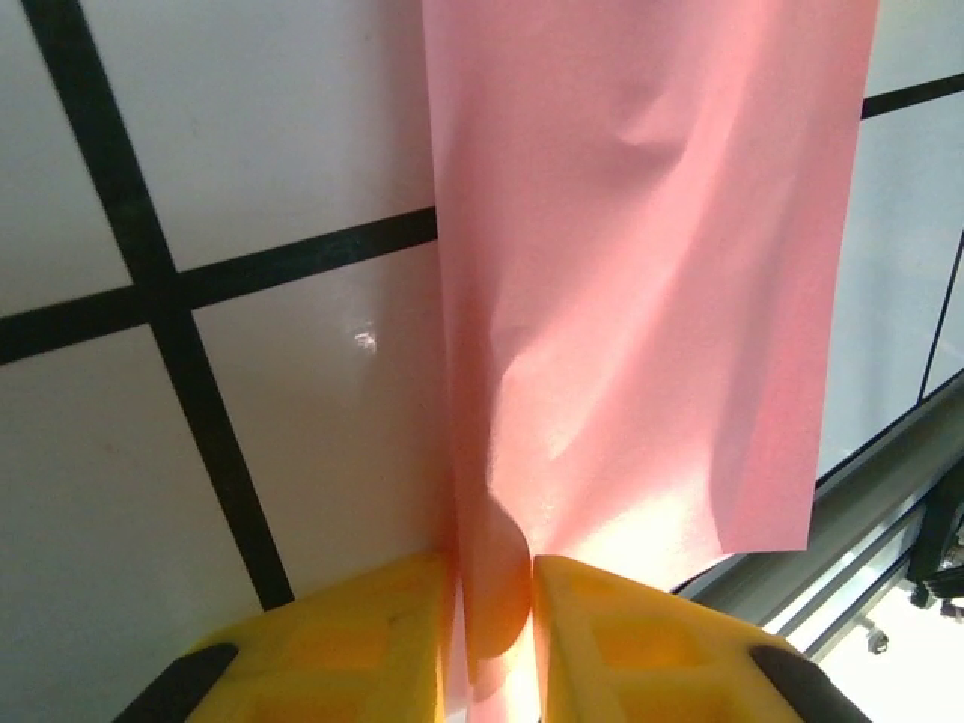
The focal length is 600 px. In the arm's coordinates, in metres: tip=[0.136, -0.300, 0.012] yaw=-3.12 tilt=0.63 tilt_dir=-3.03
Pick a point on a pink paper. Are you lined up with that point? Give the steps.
Pink paper: pixel (643, 157)
Going straight down, the gripper lands at: (488, 581)
Offset right in the image ~ 0.028 m
Offset up in the image ~ 0.062 m
Image right, in the arm's axes = (cos(yaw), sin(yaw)) = (cos(-3.12), sin(-3.12)) = (-1.000, -0.022)
Image up, in the arm's axes = (-sin(yaw), cos(yaw)) = (0.022, -1.000)
Move = offset right * image right + offset up * image up = 0.028 * (-1.000, -0.022) + 0.062 * (0.022, -1.000) = (-0.027, -0.063) m
Target = tip + move = (0.136, -0.300) + (-0.027, -0.063) = (0.109, -0.363) m
Distance to move = sqrt((-0.027)**2 + (-0.063)**2) = 0.069 m
Lined up (within 0.02 m)? 0.069 >= 0.02, so no
